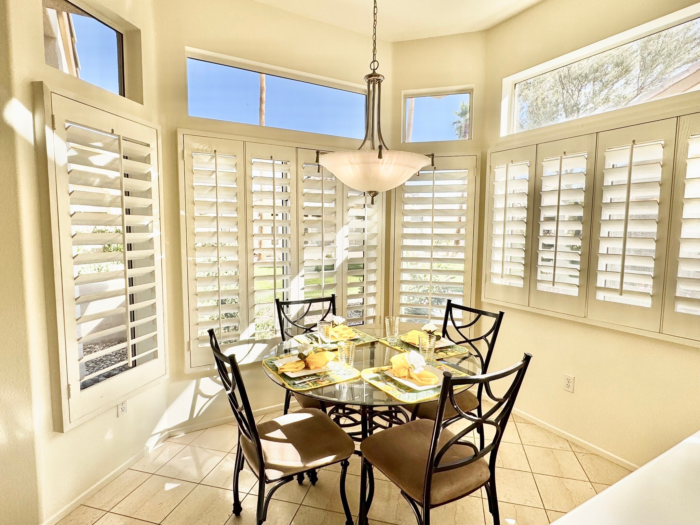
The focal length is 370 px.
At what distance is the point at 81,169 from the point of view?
1.92m

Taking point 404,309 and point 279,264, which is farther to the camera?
point 404,309

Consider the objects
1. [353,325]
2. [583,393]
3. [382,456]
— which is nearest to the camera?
[382,456]

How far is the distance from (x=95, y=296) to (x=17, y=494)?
38.8 inches

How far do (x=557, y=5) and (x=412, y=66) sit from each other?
112cm

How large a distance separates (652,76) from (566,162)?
63 cm

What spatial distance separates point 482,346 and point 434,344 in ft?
4.86

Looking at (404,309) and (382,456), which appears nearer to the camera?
(382,456)

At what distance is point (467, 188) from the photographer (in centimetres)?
316

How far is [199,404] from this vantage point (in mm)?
2779

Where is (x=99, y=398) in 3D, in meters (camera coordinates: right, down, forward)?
(-1.39, 0.75, 2.07)

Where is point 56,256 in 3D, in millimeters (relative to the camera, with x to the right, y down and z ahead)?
(-1441, -28, 1833)

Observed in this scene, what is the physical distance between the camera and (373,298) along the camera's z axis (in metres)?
3.41

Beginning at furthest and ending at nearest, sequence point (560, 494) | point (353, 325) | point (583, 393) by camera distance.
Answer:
1. point (353, 325)
2. point (583, 393)
3. point (560, 494)

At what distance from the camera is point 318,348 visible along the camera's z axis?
7.20ft

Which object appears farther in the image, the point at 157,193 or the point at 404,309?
the point at 404,309

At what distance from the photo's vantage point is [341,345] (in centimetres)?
194

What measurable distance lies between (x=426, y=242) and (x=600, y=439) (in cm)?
186

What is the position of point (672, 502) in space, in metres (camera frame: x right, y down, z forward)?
(1.09, 0.81, 1.25)

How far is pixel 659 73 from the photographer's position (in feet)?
7.28

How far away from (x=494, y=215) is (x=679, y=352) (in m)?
1.47

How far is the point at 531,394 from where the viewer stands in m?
2.92

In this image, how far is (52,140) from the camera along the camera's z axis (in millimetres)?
1803
